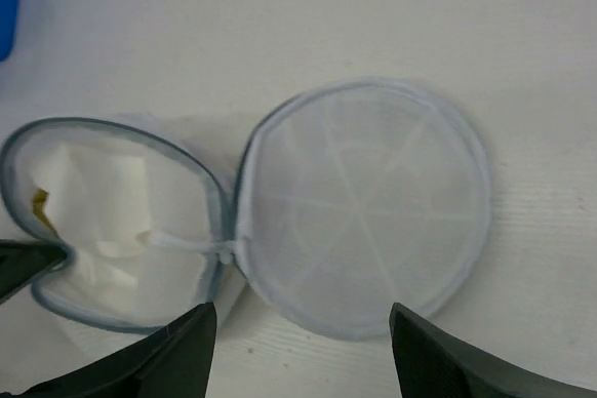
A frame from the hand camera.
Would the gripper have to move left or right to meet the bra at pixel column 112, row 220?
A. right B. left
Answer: B.
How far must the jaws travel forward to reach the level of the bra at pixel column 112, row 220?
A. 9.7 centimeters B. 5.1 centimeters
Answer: A.
